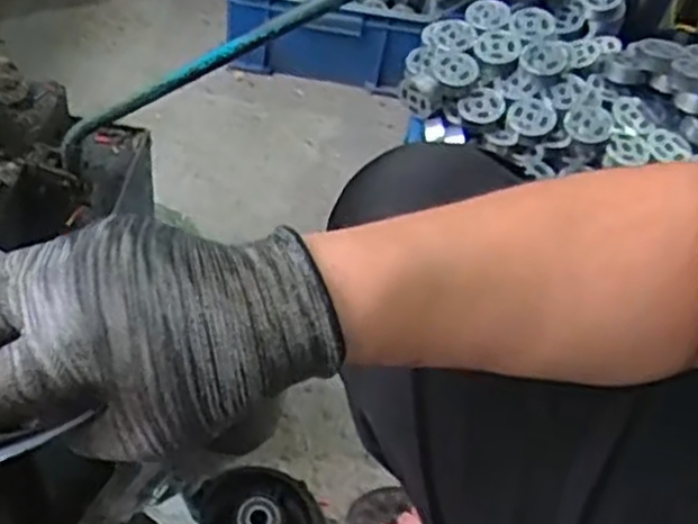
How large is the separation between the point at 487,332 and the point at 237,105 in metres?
0.893

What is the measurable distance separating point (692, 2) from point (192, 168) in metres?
0.730

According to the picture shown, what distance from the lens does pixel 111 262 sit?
32.8 cm

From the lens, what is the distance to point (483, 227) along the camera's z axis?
0.414 meters

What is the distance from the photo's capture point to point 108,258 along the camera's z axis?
32.9 centimetres

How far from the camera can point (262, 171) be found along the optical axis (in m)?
1.168

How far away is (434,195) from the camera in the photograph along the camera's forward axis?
556mm

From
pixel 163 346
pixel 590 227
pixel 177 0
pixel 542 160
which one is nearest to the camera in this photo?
pixel 163 346

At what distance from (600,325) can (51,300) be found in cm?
25.4

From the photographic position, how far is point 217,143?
3.845ft

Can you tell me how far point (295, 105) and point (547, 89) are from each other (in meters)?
0.393

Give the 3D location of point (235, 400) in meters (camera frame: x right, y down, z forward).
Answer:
(-0.045, 0.054, 0.340)

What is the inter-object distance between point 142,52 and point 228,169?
267mm

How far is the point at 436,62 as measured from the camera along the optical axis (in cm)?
104.4

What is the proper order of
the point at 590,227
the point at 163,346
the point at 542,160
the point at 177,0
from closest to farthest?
1. the point at 163,346
2. the point at 590,227
3. the point at 542,160
4. the point at 177,0

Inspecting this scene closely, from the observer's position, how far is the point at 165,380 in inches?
12.71

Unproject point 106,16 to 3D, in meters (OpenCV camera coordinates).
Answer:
(-0.374, -0.379, 1.282)

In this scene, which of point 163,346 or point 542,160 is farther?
point 542,160

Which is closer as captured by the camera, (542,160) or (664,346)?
(664,346)

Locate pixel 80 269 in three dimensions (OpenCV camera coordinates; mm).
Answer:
(-104, 3, 325)

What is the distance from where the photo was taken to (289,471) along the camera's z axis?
92.1 centimetres

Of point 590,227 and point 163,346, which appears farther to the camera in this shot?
point 590,227

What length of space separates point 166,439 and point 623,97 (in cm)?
88.0
